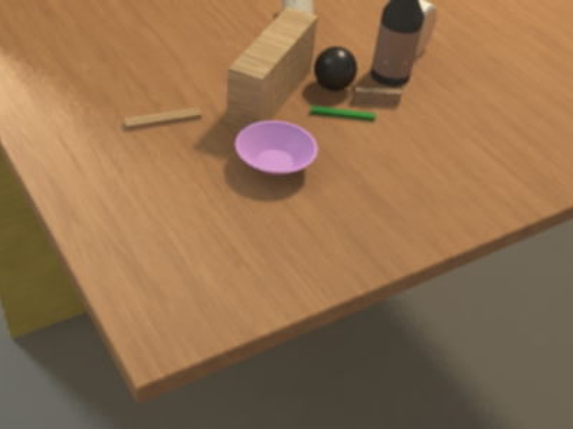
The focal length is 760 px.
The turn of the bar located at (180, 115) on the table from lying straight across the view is 21°.
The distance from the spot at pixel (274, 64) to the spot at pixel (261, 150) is 4.6 inches.
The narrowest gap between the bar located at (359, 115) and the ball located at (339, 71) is 1.4 inches.
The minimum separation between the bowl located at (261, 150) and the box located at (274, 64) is 0.4 inches.
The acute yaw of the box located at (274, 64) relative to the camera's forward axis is 19°.
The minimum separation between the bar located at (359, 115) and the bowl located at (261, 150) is 3.1 inches.
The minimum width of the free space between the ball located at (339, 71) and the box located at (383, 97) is 0.3 inches.
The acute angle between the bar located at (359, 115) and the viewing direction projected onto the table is 89°.
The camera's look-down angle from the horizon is 43°.
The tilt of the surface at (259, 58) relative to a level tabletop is 0°.
